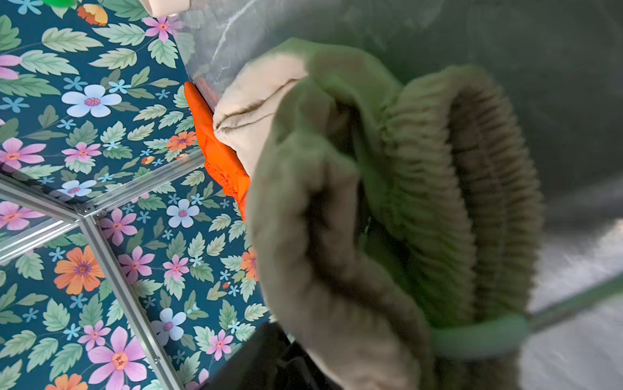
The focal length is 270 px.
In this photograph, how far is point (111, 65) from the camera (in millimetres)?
574

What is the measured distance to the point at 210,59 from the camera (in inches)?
14.95

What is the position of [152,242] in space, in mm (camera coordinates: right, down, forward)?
(-461, 129, 924)

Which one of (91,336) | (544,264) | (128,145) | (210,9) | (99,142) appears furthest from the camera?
(91,336)

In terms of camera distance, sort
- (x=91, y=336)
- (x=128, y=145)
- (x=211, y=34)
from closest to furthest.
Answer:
(x=211, y=34), (x=128, y=145), (x=91, y=336)

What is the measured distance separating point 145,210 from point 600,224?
41.48 inches

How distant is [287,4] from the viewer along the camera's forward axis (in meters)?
0.153

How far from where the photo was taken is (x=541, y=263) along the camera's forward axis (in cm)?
9.0

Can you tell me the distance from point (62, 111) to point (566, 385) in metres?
0.807

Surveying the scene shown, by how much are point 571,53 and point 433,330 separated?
0.077 metres

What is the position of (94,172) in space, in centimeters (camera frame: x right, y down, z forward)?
(-54.0, -5.8, 80.4)

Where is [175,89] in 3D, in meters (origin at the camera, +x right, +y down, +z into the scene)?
(-0.312, -0.237, 0.699)

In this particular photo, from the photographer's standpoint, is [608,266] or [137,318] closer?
[608,266]

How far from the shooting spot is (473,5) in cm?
6.9

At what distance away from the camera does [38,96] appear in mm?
566

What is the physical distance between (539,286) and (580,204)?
1.67 inches

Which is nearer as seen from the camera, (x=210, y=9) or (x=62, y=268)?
(x=210, y=9)

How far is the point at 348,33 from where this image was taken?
0.120 metres

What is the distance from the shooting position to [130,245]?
0.914 metres

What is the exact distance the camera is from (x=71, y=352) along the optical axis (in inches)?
32.64

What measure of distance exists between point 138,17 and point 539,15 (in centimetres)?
62.9

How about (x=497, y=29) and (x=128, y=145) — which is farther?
(x=128, y=145)

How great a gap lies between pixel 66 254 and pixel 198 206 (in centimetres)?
32.9
